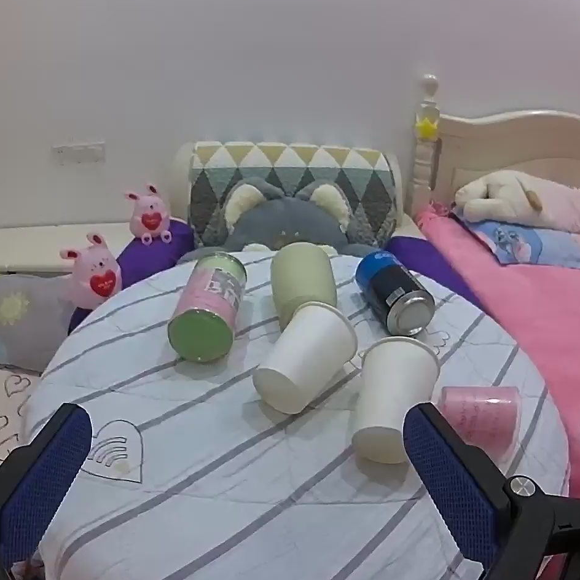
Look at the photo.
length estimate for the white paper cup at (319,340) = 10.5 centimetres
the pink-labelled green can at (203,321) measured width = 5.9 centimetres
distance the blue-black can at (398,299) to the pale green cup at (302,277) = 11.0 centimetres
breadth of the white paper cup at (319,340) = 5.6 centimetres
